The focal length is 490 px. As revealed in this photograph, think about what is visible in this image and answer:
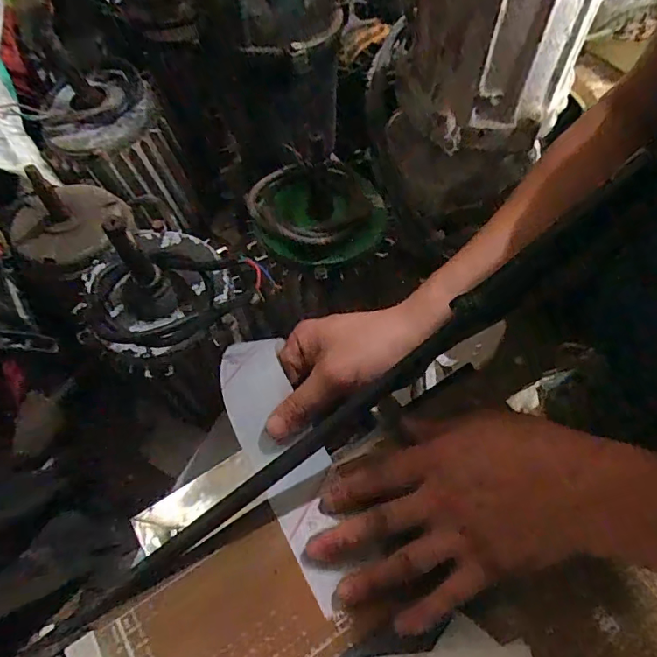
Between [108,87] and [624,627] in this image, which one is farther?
[108,87]

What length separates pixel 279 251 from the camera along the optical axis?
46.1 centimetres

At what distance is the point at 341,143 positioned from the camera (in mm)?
649

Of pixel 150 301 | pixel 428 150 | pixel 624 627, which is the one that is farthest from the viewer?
pixel 428 150

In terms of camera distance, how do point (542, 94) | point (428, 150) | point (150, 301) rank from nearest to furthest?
point (150, 301)
point (542, 94)
point (428, 150)

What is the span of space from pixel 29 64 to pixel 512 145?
0.605 metres

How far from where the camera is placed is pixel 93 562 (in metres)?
0.484

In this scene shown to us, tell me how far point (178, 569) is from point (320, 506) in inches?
3.90

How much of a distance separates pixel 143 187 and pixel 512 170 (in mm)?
432

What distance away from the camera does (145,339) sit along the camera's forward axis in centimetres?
39.5

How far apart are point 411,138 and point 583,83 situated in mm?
230

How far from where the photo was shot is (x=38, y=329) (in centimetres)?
48.8

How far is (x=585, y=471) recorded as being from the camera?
10.11 inches

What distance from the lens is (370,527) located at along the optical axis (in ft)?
0.972

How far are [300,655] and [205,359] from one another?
24.0 cm

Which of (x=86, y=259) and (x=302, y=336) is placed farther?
(x=86, y=259)

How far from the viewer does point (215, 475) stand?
15.08 inches

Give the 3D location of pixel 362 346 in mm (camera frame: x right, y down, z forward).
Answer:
(23, 12, 323)

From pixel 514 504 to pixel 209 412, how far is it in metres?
0.391

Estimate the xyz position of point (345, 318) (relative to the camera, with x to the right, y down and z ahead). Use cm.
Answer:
(1.2, -0.7, 34.2)

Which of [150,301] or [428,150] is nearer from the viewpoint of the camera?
[150,301]

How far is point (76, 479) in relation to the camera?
0.512m

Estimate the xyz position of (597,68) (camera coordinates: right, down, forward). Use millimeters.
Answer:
(315, -304, 575)
